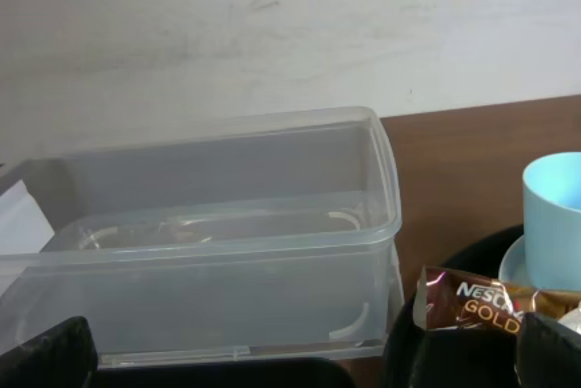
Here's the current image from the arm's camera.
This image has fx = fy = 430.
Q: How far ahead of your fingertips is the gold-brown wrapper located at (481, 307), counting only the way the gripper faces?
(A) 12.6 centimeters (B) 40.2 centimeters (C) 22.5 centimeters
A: A
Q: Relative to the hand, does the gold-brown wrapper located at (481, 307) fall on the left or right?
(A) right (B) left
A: A
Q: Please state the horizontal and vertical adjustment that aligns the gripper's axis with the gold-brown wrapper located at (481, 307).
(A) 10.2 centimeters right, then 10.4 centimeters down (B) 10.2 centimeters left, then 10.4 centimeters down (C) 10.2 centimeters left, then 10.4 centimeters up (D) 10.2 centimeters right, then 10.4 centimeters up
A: A
